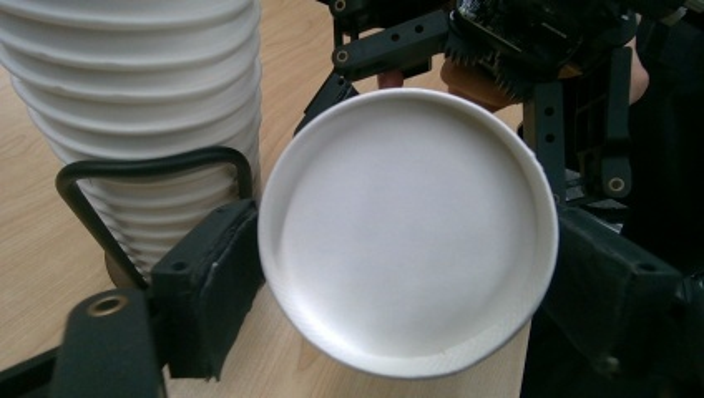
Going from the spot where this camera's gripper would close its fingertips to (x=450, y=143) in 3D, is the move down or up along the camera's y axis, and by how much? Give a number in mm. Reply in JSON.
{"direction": "up", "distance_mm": 18}

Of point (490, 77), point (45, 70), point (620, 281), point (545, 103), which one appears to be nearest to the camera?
point (620, 281)

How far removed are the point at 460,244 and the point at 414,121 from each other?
0.03 meters

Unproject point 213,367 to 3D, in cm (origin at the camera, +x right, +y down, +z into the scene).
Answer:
(-2.7, 3.4, 7.2)

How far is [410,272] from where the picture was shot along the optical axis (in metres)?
0.08

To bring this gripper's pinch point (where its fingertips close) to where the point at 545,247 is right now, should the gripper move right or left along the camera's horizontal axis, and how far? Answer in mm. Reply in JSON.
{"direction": "right", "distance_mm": 28}

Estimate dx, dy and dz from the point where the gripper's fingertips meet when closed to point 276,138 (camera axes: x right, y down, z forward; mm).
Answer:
(-79, -62, 218)

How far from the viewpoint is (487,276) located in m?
0.08

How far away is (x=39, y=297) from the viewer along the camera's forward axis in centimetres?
21.0

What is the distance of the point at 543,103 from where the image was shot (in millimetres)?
130

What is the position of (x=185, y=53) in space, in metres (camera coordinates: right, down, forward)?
(-0.052, -0.045, 0.112)

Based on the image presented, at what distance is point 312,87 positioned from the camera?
15.38 inches

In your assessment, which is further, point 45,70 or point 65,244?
point 65,244

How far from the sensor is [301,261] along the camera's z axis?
81 mm

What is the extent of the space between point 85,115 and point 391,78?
115 millimetres

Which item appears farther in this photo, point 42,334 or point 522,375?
point 522,375

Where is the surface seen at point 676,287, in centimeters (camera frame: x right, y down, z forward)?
(5.7, 1.6, 6.3)

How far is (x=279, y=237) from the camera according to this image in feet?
0.26

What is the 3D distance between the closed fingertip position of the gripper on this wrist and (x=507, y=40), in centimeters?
7.8

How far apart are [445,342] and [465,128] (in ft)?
0.15

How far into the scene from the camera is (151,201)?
0.15 metres

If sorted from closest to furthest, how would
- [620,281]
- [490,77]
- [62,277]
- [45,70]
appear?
[620,281] → [45,70] → [490,77] → [62,277]

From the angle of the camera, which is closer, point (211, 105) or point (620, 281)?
point (620, 281)

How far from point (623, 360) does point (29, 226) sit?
0.31 metres

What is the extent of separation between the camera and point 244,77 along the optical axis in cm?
14.0

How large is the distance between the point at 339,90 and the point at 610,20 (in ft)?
0.31

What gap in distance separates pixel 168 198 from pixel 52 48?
2.55 inches
